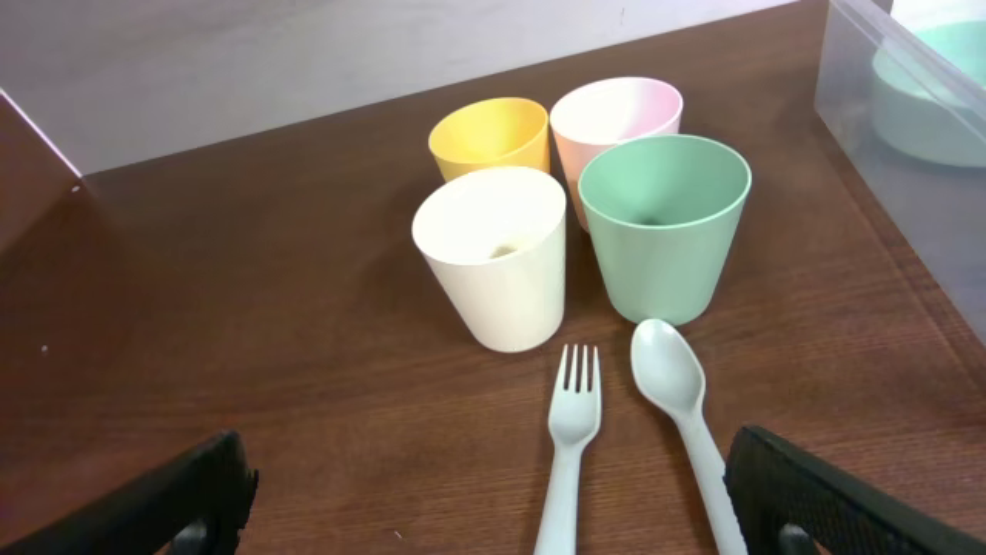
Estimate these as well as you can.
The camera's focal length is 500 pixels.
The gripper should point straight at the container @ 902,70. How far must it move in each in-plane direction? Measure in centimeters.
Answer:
Right by 19.8 cm, up by 5.8 cm.
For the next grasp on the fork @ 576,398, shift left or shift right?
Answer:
Right.
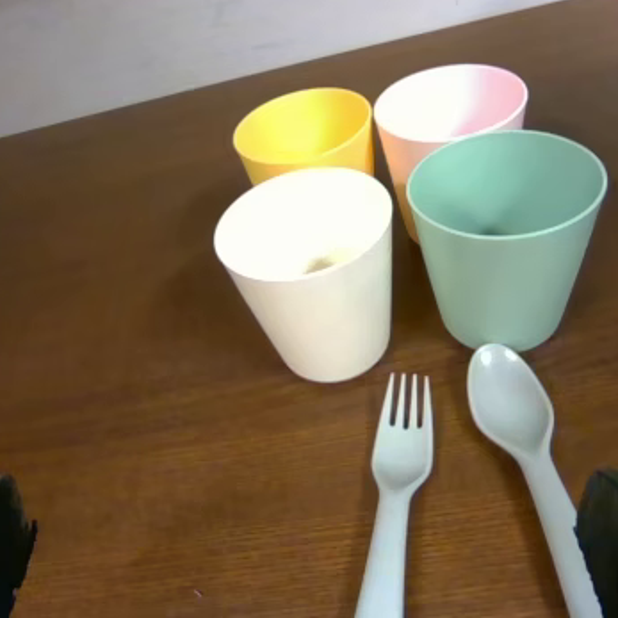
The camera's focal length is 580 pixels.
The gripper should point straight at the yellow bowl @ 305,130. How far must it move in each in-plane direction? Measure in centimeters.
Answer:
Left by 0.4 cm, up by 1.0 cm.
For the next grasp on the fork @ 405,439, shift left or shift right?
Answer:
Right.
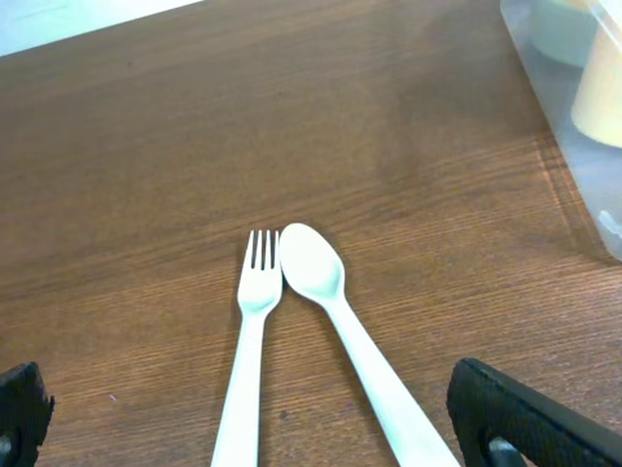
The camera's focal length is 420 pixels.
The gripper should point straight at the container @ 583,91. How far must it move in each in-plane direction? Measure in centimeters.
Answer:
Right by 21.4 cm, up by 3.7 cm.
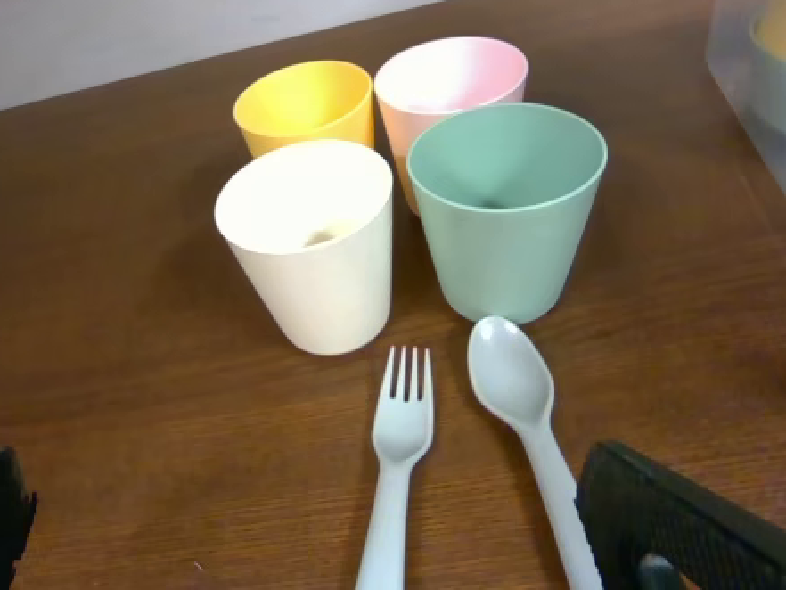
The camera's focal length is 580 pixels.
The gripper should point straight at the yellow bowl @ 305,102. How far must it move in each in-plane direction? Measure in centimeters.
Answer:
Left by 0.4 cm, up by 1.0 cm.
